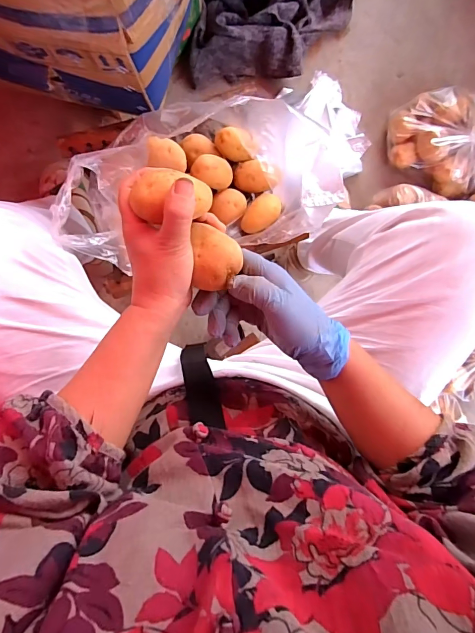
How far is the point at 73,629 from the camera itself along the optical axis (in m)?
0.208

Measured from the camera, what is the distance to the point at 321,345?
0.333 meters

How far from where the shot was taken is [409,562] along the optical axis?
233 mm

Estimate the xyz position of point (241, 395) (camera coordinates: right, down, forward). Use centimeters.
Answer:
(0.3, 7.7, 40.3)

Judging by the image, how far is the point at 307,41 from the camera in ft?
2.689

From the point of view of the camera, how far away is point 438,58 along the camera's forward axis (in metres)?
0.862

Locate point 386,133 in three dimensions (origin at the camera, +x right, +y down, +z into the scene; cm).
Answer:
(32.9, -41.1, 84.7)

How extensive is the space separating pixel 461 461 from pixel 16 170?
3.050ft

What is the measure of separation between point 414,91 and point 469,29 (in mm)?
216

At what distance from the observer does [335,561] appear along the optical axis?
0.247 meters

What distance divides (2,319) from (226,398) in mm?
234

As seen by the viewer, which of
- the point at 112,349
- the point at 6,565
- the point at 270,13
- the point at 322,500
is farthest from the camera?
the point at 270,13

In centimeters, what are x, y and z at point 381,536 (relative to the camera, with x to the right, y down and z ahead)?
(8.5, 13.0, 25.2)

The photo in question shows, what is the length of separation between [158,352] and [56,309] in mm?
154

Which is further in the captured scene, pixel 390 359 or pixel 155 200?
pixel 390 359

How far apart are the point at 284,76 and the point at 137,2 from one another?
0.543 metres

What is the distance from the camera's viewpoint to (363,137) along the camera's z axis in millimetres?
857

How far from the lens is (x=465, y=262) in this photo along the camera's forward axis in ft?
1.325

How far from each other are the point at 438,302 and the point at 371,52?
2.372 ft

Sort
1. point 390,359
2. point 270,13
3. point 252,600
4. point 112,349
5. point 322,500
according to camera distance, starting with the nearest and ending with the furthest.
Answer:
point 252,600, point 322,500, point 112,349, point 390,359, point 270,13

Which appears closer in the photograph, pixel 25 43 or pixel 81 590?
pixel 81 590

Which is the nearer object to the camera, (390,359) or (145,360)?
(145,360)

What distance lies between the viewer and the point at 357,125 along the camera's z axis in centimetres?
85.3
